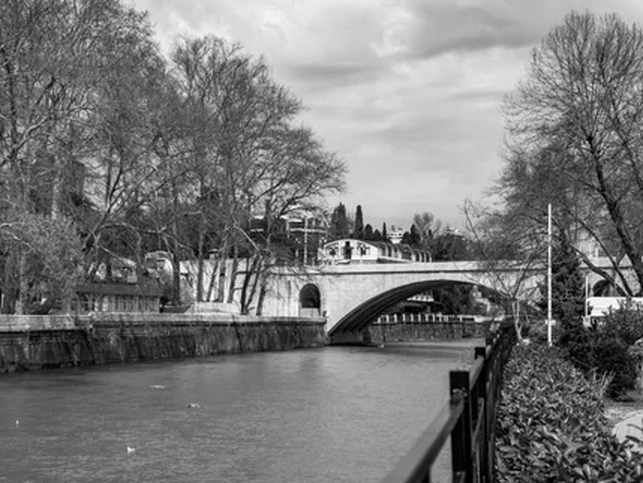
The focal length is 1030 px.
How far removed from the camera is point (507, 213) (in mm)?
39147

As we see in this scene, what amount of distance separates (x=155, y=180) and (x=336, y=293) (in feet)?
105

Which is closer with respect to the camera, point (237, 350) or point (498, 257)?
point (498, 257)

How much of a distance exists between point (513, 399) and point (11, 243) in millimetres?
23570

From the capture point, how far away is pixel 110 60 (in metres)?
38.1

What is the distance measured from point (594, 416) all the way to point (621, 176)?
29.8 meters

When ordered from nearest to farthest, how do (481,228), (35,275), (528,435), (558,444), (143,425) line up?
1. (558,444)
2. (528,435)
3. (143,425)
4. (35,275)
5. (481,228)

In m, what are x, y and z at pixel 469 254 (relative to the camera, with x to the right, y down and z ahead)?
(7.64, 0.65, 53.33)

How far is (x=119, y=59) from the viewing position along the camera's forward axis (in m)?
38.6

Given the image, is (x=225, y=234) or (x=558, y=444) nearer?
(x=558, y=444)

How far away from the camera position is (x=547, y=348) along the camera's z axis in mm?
19148

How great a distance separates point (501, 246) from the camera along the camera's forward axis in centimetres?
3874

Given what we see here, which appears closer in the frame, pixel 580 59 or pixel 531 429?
pixel 531 429

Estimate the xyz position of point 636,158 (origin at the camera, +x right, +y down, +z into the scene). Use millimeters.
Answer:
(11042, -2925, 36501)

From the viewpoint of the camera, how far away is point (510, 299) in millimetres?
41496

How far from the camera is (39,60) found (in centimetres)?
3367

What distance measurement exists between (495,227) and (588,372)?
74.7 feet

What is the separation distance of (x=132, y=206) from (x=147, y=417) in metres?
21.3

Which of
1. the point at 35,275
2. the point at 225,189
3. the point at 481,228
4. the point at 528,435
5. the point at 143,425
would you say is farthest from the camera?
the point at 225,189

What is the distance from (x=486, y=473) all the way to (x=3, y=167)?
29864mm

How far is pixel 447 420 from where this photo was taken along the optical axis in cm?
311

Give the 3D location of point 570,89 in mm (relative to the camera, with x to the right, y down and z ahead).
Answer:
(8796, -5387, 36659)

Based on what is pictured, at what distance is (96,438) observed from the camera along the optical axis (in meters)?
17.1
